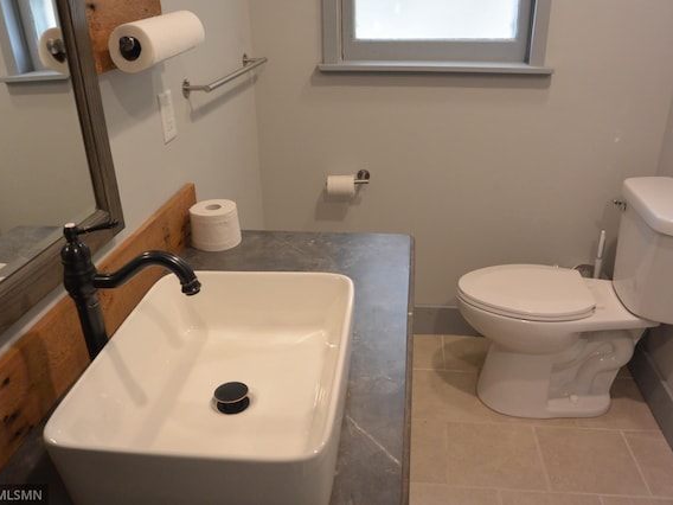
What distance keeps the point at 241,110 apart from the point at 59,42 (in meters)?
1.16

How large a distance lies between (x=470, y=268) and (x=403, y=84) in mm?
837

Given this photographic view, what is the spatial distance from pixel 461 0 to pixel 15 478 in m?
2.06

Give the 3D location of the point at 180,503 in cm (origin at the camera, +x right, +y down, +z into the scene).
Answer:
(-21, 34, 80)

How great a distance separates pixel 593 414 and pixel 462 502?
2.20 feet

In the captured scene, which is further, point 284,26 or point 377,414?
point 284,26

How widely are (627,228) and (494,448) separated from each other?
91 centimetres

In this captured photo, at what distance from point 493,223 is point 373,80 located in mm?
766

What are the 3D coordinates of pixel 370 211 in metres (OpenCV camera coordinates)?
(0.14, -0.17, 2.51)

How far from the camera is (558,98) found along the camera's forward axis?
2.20 meters

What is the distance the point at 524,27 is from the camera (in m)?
2.18

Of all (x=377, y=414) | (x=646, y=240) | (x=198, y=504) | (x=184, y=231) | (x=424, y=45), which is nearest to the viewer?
(x=198, y=504)

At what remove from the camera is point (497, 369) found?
2197 mm

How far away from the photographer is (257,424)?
1.00m

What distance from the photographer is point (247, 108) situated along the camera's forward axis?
7.42 feet

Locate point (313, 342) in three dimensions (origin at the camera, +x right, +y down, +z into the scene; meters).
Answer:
(-0.05, 0.19, 1.23)

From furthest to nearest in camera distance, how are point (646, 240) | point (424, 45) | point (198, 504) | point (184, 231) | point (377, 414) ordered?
point (424, 45), point (646, 240), point (184, 231), point (377, 414), point (198, 504)

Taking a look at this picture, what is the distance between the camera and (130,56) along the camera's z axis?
1182 millimetres

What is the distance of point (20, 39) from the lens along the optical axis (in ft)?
3.16

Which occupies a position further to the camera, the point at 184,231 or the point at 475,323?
the point at 475,323

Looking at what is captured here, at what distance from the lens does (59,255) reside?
39.0 inches

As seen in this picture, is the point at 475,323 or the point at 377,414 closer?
the point at 377,414

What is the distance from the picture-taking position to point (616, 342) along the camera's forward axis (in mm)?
2122
